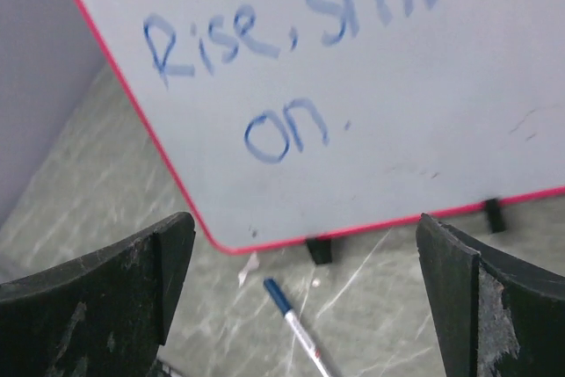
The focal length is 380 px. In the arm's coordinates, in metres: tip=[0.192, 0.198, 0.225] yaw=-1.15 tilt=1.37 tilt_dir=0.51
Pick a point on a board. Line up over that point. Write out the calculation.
Board: at (358, 97)
Spot straight below the gripper: (414, 307)
Gap right in the picture ≈ -0.004 m
Gap up in the picture ≈ 0.139 m
Picture right, in the arm's axes = (cos(yaw), sin(yaw)) = (cos(-1.15), sin(-1.15)) = (0.408, -0.913)
Picture up, in the arm's axes = (-sin(yaw), cos(yaw)) = (0.913, 0.408)
Move = gap right × picture right + gap up × picture up = -0.004 × (0.408, -0.913) + 0.139 × (0.913, 0.408) = (0.125, 0.060) m
Goal = tip + move = (0.192, 0.198) + (0.125, 0.060) = (0.317, 0.258) m
Distance to move = √(0.125² + 0.060²) = 0.139 m
Already lined up (within 0.02 m)? 0.139 ≥ 0.02, so no
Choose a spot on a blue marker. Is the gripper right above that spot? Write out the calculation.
Blue marker: at (271, 285)
Spot straight below the gripper: (414, 307)
Gap right in the picture ≈ -0.135 m
Gap up in the picture ≈ 0.028 m
Picture right, in the arm's axes = (cos(yaw), sin(yaw)) = (cos(-1.15), sin(-1.15)) = (0.408, -0.913)
Picture up, in the arm's axes = (-sin(yaw), cos(yaw)) = (0.913, 0.408)
Move = gap right × picture right + gap up × picture up = -0.135 × (0.408, -0.913) + 0.028 × (0.913, 0.408) = (-0.030, 0.135) m
Goal = tip + move = (0.192, 0.198) + (-0.030, 0.135) = (0.162, 0.333) m
Distance to move = √((-0.030)² + 0.135²) = 0.138 m
Lined up (within 0.02 m)? 0.138 ≥ 0.02, so no
